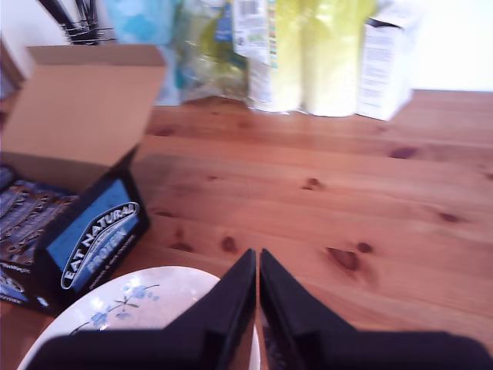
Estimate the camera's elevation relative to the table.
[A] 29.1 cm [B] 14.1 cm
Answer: A
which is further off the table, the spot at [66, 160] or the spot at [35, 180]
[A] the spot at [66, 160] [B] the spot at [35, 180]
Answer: A
